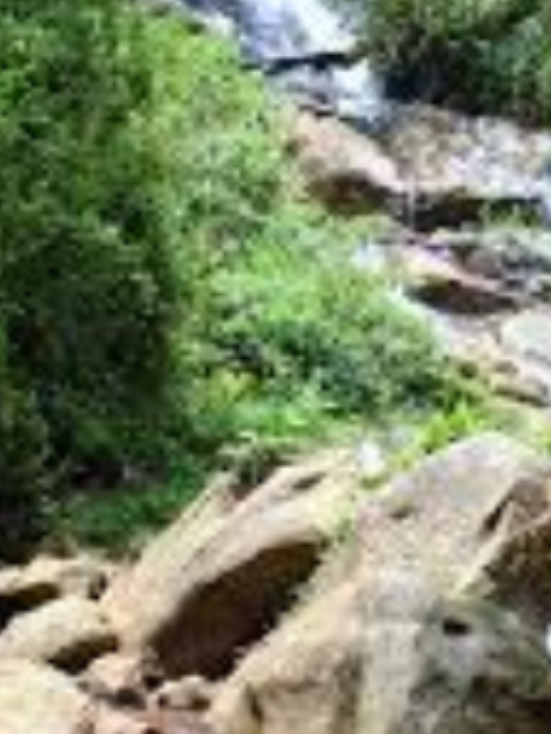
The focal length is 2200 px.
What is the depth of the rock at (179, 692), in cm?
914.1
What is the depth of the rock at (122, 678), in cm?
914.8
